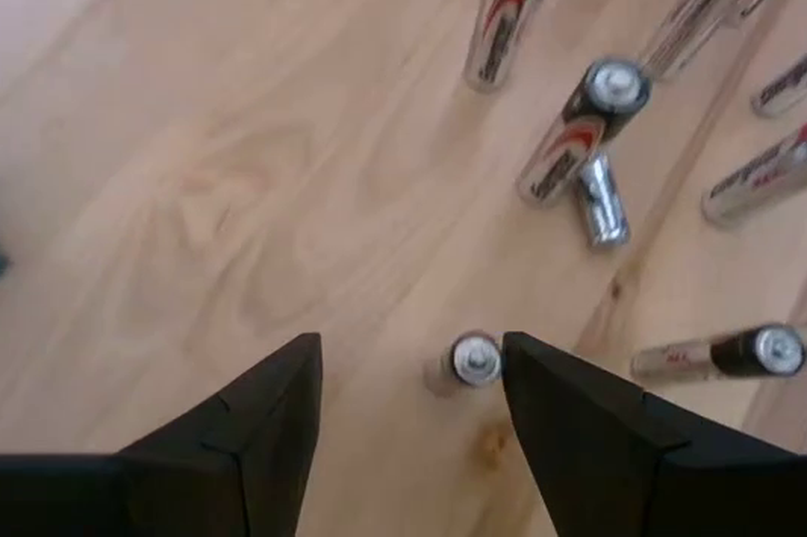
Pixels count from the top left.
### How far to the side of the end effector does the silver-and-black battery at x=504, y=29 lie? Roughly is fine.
right by 3cm

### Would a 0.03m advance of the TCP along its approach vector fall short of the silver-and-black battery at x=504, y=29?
yes

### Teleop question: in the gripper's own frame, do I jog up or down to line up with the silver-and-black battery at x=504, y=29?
up

